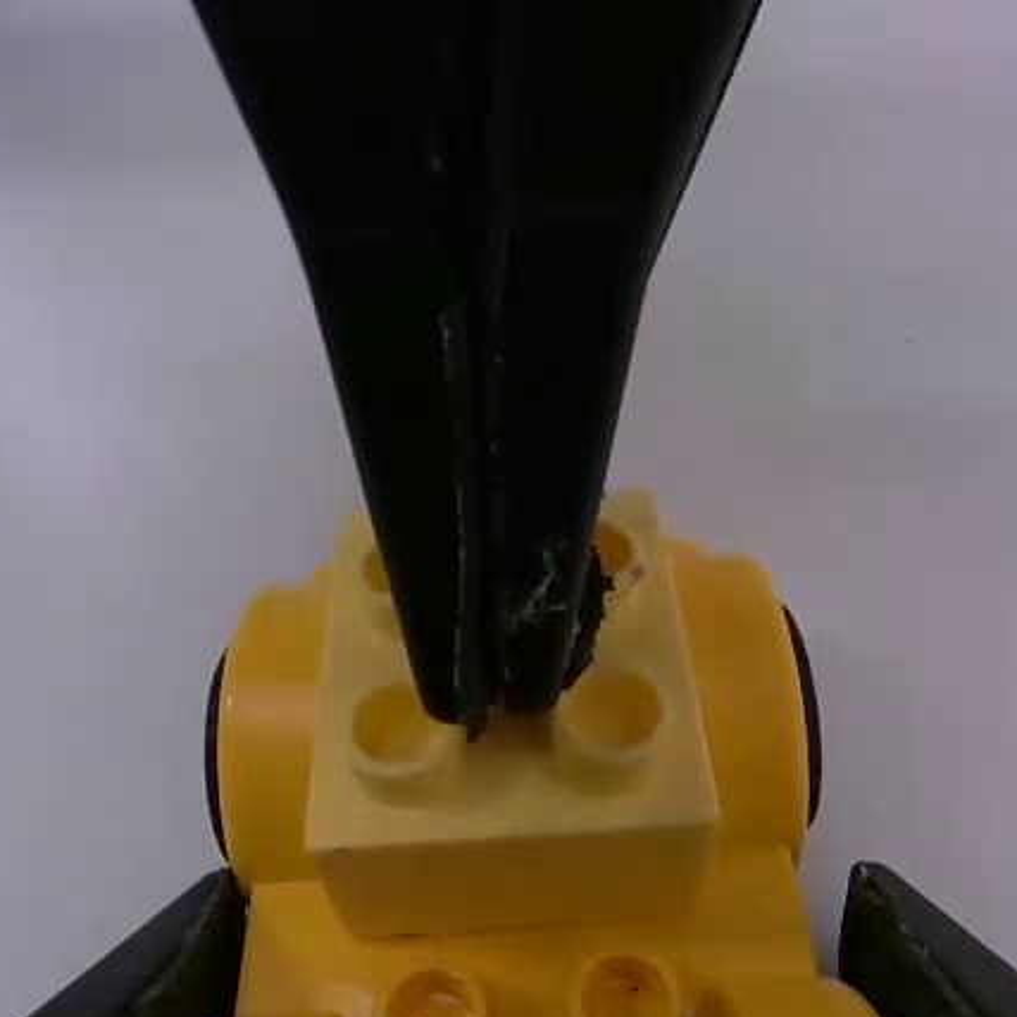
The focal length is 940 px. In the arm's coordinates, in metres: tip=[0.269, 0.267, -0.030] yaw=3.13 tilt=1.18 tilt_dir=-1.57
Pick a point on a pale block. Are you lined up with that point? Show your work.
Pale block: at (508, 865)
Where the gripper would land if lowered vertically: (552, 924)
Error right in the image: about -0.003 m
Error up in the image: about -0.003 m
Image right, in the arm's axes = (cos(yaw), sin(yaw)) = (cos(3.13), sin(3.13)) = (-1.000, 0.012)
Image up, in the arm's axes = (-sin(yaw), cos(yaw)) = (-0.012, -1.000)
Move = error right * image right + error up * image up = -0.003 * (-1.000, 0.012) + (-0.003) * (-0.012, -1.000) = (0.003, 0.003) m
New position = tip + move = (0.269, 0.267) + (0.003, 0.003) = (0.272, 0.270) m
Distance to move = sqrt(0.003^2 + 0.003^2) = 0.004 m
Lined up (within 0.02 m)? 0.004 < 0.02, so yes
